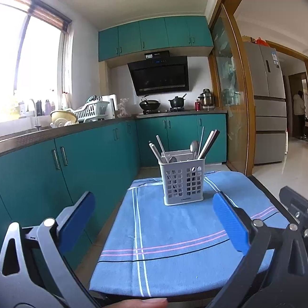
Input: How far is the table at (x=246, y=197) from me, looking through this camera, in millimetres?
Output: 428 mm
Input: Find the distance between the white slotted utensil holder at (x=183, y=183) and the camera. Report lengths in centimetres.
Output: 45.0 cm
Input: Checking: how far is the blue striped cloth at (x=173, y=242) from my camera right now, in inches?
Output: 12.4 in
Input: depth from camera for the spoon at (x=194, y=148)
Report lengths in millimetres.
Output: 493 mm
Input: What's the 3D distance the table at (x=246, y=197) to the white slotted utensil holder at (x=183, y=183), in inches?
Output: 9.7 in
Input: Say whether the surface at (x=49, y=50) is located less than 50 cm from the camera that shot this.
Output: No
